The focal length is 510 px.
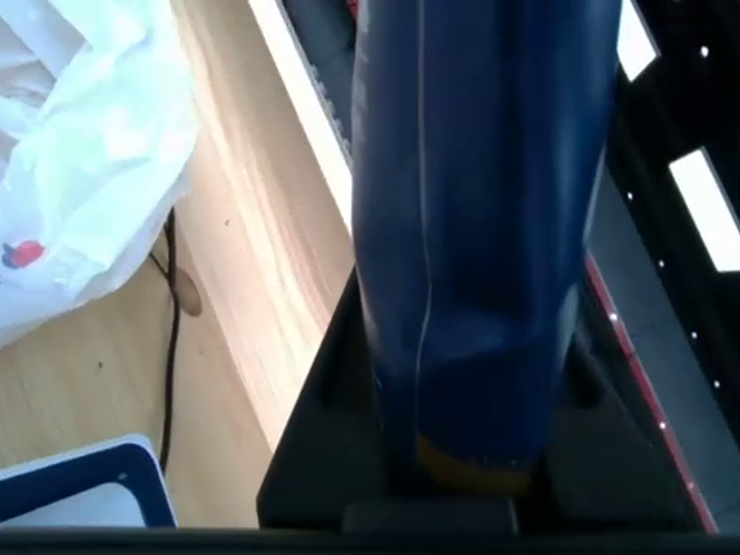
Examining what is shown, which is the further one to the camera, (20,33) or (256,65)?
(256,65)

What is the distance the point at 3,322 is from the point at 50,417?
6.6 centimetres

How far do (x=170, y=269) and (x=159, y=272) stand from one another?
0.02 m

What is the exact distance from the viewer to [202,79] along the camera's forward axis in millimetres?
494

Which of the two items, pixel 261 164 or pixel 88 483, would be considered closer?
pixel 88 483

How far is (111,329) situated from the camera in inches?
13.21

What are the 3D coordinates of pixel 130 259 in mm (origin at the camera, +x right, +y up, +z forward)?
(-128, 9, 279)

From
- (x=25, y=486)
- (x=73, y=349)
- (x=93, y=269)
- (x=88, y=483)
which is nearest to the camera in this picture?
(x=25, y=486)

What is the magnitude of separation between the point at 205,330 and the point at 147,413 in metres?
0.13

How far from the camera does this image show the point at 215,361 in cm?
44.1

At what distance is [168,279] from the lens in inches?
17.00

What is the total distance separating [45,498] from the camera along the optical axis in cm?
16.5

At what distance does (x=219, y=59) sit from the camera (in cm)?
49.1

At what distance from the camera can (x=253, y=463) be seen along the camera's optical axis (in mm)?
422

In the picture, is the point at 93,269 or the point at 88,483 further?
the point at 93,269

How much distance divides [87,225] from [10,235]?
0.03m

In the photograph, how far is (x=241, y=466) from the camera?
40.3cm

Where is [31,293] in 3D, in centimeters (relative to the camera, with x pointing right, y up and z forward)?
(-14.4, -0.7, 22.3)

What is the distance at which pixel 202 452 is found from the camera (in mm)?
366

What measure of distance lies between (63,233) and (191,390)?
16.6 centimetres

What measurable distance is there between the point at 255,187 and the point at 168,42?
18.6 cm

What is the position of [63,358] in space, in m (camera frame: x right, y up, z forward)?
(-0.166, -0.044, 0.284)

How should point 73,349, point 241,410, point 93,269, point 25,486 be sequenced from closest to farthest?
point 25,486, point 93,269, point 73,349, point 241,410
